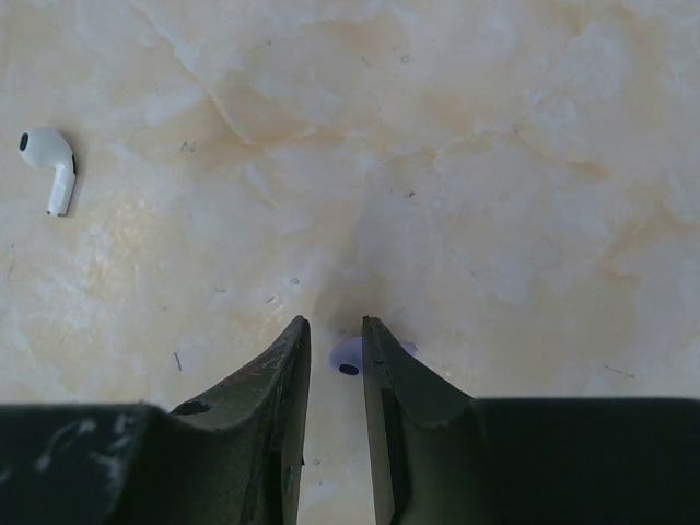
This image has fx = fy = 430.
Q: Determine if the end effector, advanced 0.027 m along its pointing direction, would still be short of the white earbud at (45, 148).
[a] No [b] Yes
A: b
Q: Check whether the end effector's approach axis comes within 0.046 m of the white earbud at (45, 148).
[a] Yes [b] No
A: b
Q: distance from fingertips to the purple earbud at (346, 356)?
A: 0.020 m
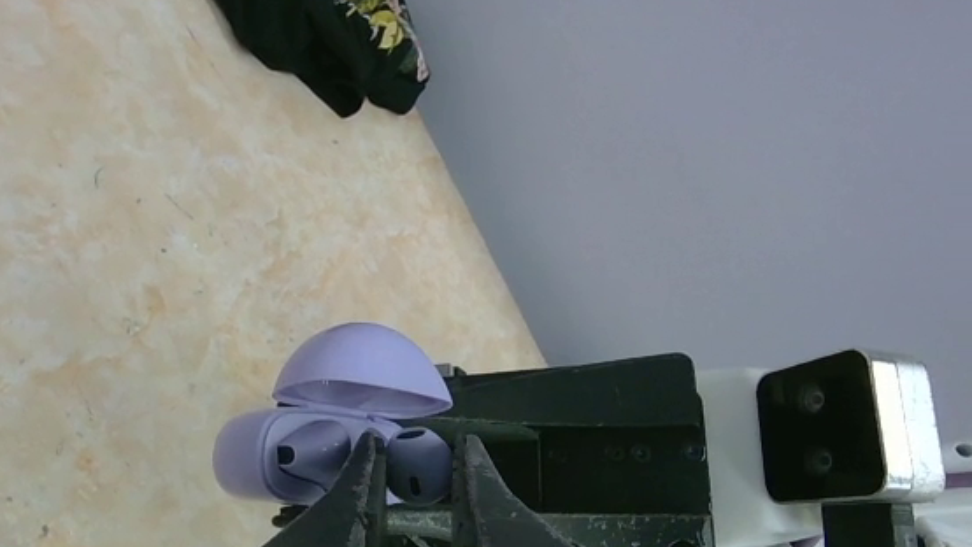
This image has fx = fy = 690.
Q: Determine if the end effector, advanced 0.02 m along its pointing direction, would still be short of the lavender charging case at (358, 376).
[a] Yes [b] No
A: b
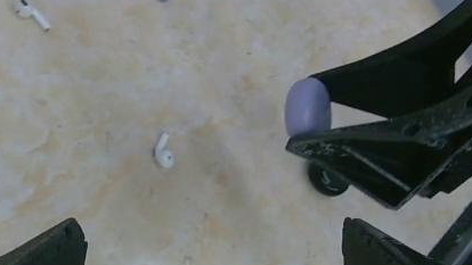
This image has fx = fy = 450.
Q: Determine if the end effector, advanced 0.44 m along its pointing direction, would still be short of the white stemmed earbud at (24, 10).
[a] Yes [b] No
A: b
